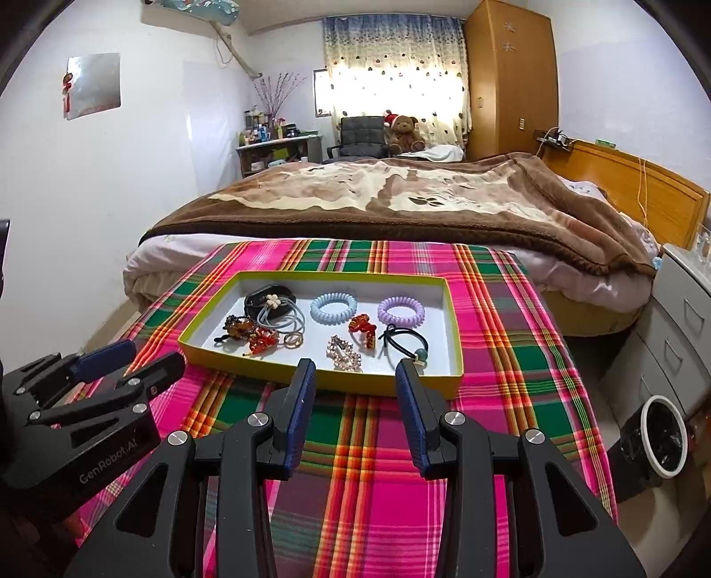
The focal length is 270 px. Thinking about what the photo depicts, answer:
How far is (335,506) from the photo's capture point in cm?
14.8

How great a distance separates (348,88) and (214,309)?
2709mm

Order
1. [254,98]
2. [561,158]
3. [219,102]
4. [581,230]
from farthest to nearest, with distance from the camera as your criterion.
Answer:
[254,98], [219,102], [561,158], [581,230]

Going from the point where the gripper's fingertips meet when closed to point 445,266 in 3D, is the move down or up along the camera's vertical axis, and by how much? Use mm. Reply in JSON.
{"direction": "up", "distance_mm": 85}

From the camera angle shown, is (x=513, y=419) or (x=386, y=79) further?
(x=386, y=79)

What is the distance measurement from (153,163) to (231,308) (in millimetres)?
1641

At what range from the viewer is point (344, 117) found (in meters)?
2.24

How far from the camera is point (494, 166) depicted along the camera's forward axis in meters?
1.47

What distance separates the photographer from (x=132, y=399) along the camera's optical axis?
0.293 feet

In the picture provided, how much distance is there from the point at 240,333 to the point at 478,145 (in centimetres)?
242.8

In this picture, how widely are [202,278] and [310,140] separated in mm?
2270

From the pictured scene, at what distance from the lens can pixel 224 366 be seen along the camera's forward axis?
243 mm

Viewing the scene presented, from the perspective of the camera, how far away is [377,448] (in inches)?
7.30

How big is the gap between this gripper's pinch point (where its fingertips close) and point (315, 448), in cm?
10.3

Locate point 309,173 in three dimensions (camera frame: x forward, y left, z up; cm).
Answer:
(145.7, 25.7, 72.7)

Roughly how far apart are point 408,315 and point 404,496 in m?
0.20

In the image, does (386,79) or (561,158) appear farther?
(386,79)

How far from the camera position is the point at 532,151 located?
147.6 cm

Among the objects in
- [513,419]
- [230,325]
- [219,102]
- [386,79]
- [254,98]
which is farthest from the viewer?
[254,98]

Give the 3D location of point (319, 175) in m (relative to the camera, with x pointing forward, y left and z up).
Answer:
(1.329, 0.179, 0.644)

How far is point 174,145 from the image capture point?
1.36 m

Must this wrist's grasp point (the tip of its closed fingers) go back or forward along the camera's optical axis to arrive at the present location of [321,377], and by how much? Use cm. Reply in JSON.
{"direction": "forward", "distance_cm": 9.0}

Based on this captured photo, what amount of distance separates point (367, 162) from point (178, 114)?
142.4 cm

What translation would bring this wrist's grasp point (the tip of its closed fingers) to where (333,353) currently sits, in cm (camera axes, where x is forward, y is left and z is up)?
(13.7, 2.1, -1.8)

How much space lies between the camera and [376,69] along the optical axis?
6.323 feet

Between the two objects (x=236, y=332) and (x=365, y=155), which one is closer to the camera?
(x=236, y=332)

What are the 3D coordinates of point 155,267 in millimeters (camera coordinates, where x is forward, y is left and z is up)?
(648, 580, 90)
